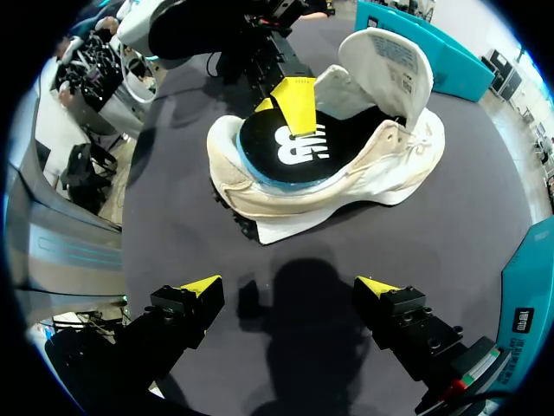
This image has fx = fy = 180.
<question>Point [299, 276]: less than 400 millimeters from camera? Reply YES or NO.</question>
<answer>YES</answer>
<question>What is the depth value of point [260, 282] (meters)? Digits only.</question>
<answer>0.182</answer>
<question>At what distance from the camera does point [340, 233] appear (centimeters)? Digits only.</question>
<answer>18.8</answer>
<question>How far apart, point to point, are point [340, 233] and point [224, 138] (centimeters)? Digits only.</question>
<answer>14.7</answer>
